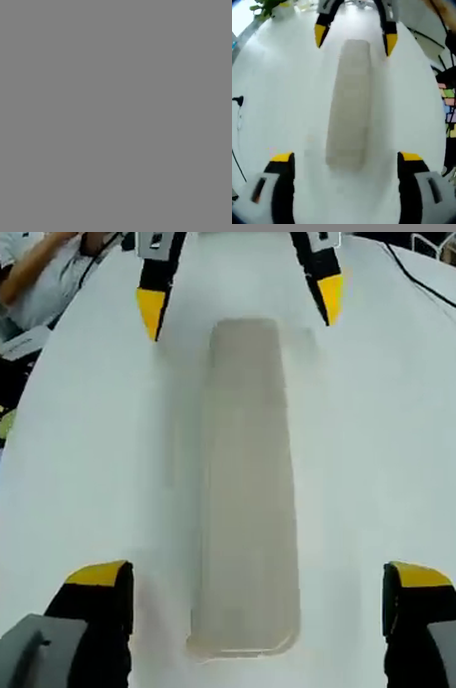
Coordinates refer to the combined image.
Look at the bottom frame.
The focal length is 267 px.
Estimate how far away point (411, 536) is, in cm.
16.1
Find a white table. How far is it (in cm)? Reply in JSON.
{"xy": [415, 436], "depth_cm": 19.8}
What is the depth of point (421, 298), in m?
0.320
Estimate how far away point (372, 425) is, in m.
0.200
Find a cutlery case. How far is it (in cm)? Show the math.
Location: (246, 486)
Endpoints: (203, 486), (293, 491)
Apparent size = sqrt((293 - 203)**2 + (491 - 486)**2) = 90 px
Actual size ~ 5.9 cm
Depth = focal length * actual size / apparent size = 267 * 5.9 / 90 = 17.5 cm
